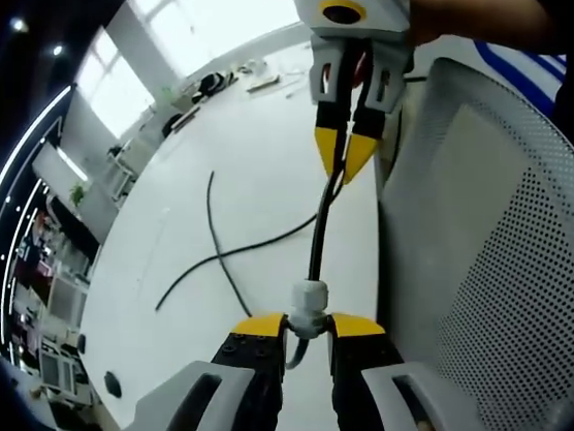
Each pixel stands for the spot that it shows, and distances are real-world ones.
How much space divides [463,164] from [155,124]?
5.834 ft

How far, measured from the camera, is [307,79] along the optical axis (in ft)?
2.399

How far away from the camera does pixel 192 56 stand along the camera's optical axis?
1873 mm

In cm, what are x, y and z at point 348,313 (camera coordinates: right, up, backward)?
(7.5, -12.4, -24.8)

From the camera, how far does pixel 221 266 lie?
0.382 metres

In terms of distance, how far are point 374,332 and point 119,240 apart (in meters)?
0.965

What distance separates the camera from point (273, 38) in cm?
161.7

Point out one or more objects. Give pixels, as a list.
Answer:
- white cable gland (309, 305)

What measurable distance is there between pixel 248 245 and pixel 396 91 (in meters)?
0.330

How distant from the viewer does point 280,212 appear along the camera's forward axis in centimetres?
39.3

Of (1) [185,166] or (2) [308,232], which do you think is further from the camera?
(1) [185,166]

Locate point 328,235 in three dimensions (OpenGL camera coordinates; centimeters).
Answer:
(6.3, -3.0, -32.4)

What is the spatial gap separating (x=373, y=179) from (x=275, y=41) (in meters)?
2.099

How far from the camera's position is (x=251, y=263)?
14.13 inches

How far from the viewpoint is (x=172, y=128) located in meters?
1.209

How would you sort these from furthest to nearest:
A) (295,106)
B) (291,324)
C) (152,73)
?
(152,73) > (295,106) > (291,324)

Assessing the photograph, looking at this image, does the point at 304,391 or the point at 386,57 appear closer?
the point at 386,57

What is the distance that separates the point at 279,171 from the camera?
460 millimetres
